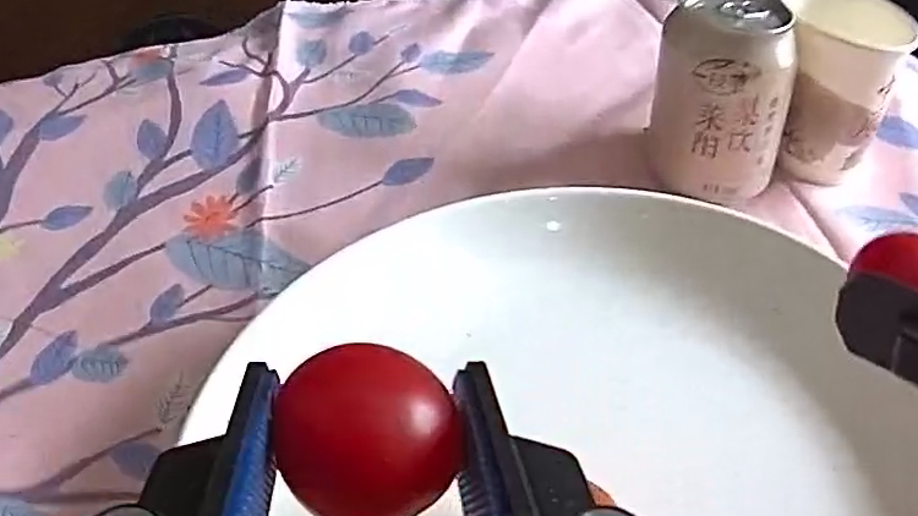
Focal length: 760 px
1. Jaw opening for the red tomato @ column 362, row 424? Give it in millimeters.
about 29 mm
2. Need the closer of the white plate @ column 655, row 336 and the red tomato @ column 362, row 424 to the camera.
the red tomato
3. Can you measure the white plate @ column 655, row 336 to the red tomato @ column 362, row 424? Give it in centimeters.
about 18.9 cm
